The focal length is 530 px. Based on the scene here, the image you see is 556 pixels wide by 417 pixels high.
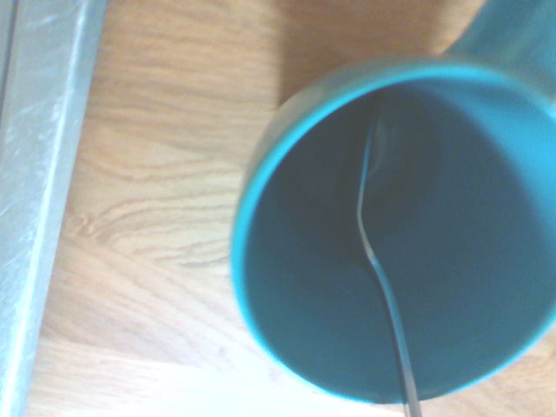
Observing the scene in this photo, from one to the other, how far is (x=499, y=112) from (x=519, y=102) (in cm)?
1.5

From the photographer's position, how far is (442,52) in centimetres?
19.3

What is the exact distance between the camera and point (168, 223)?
0.701ft

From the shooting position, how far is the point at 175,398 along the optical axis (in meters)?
0.248

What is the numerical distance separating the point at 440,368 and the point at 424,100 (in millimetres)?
86

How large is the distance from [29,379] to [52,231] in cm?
7.7

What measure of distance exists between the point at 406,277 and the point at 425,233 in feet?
0.061

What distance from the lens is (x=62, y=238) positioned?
21.3cm

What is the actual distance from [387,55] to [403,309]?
9.2 centimetres

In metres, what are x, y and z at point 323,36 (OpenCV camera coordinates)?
(0.016, -0.060, 0.188)

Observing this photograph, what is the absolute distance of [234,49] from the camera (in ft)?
0.617

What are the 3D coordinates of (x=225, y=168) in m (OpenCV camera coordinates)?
(-0.021, -0.014, 0.206)

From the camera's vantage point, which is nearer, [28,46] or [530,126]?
[530,126]

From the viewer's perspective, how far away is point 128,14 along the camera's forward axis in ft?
0.595

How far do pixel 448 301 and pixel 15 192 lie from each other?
15.4cm

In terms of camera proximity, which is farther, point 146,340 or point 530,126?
point 146,340

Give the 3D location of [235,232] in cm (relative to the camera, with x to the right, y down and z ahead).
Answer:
(-0.9, 0.6, 10.4)

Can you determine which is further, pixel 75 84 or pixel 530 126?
pixel 75 84

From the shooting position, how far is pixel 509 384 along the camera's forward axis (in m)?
0.258

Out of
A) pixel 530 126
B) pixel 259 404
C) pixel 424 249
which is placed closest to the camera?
pixel 530 126

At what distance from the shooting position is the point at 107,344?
0.234 metres

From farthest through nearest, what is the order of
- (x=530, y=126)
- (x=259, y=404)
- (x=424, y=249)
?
(x=259, y=404)
(x=424, y=249)
(x=530, y=126)

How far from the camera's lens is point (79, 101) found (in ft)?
0.618
